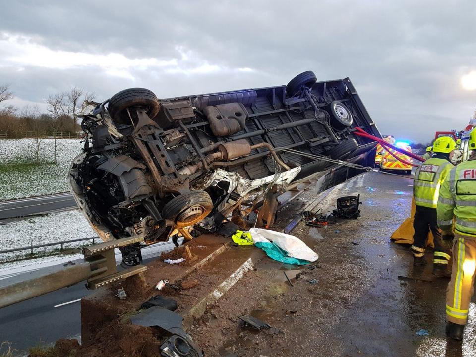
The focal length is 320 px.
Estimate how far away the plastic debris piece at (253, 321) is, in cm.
256.4
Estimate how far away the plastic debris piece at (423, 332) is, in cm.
245.9
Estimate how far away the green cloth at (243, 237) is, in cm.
422.3
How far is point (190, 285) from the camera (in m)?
2.945
